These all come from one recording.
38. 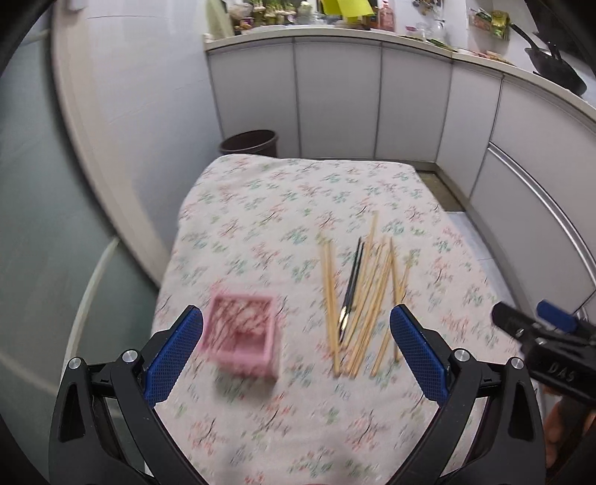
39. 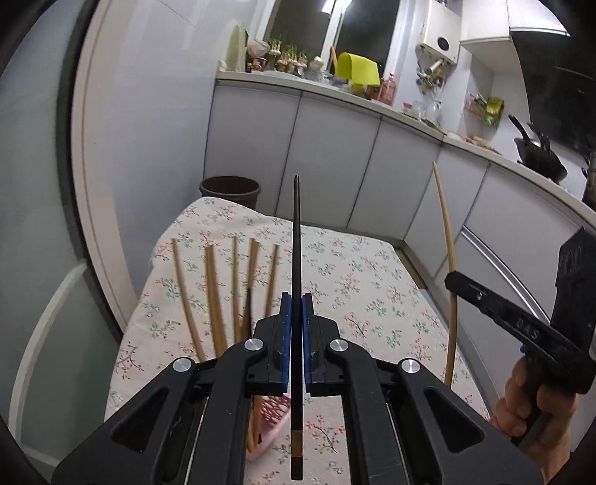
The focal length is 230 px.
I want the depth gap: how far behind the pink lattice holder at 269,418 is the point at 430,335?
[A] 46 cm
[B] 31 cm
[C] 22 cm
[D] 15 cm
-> [C]
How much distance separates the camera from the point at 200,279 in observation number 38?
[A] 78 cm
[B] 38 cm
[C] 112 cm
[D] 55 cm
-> [B]
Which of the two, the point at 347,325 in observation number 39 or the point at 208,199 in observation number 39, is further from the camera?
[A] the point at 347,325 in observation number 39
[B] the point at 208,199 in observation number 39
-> [B]
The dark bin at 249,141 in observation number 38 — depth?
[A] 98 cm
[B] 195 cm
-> [A]
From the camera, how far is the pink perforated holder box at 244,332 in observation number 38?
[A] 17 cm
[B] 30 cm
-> [B]
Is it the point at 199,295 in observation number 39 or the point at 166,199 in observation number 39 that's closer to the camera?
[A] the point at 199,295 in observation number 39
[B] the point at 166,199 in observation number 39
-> [A]
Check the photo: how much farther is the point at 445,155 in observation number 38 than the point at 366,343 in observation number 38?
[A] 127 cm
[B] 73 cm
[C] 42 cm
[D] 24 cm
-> [B]
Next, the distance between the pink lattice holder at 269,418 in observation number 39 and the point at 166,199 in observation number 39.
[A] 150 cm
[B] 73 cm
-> [B]
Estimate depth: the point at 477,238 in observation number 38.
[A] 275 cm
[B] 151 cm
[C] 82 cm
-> [C]
